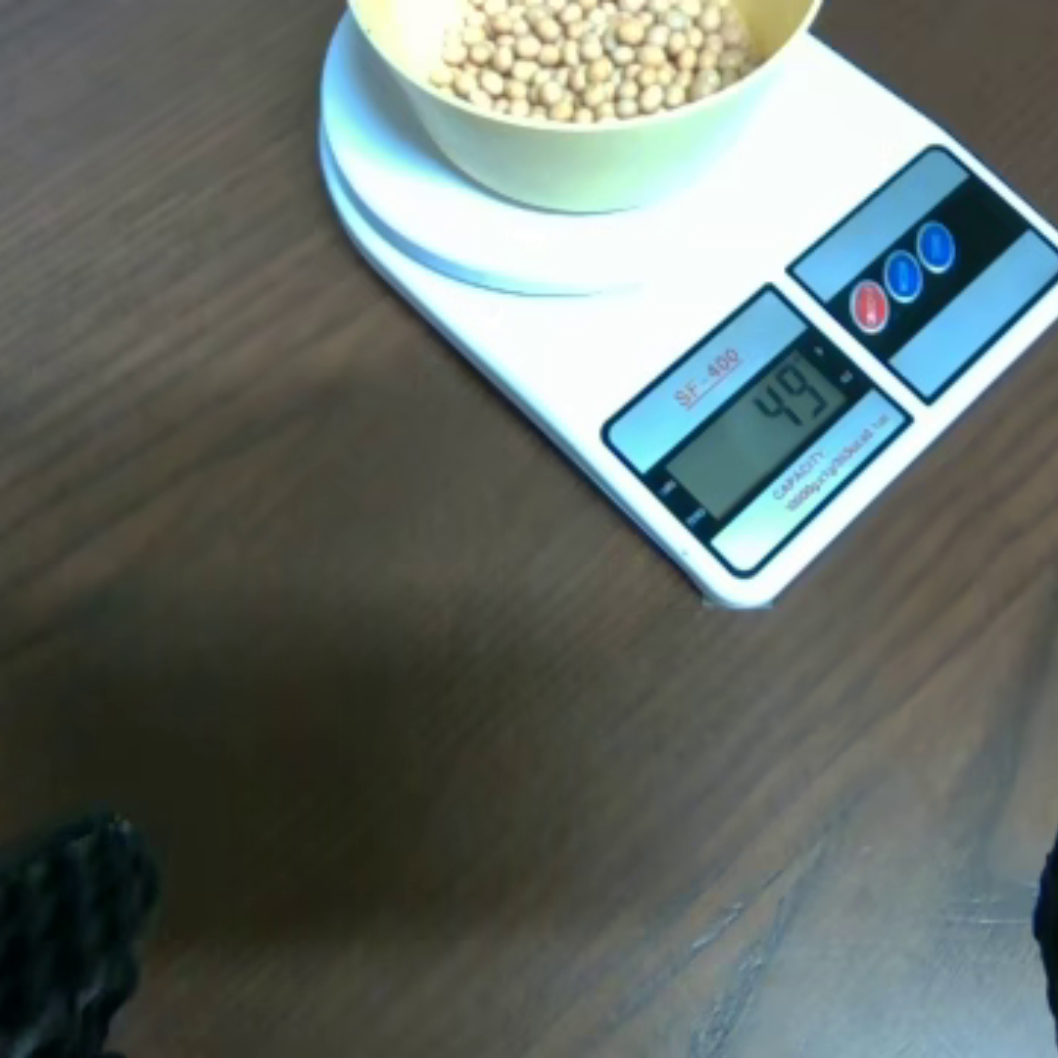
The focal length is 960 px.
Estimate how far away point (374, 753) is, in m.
0.24
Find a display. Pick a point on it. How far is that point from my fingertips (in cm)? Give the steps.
Where the fingertips would meet: at (594, 869), depth: about 9.5 cm
Display: at (777, 415), depth: about 25.3 cm
Ahead = object depth - fingertip depth = 25.3 - 9.5 = 15.8 cm
Right of the fingertips: about 4.7 cm
Down from the fingertips: about -6.4 cm
Distance = sqrt(ahead^2 + right^2 + down^2) = sqrt(15.8^2 + 4.7^2 + (-6.4)^2) = 17.7 cm
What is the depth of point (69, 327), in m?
0.29
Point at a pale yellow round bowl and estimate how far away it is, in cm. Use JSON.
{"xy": [606, 166], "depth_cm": 22.4}
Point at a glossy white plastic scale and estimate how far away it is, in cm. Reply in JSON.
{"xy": [574, 298], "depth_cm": 26.0}
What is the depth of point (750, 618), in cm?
25.1
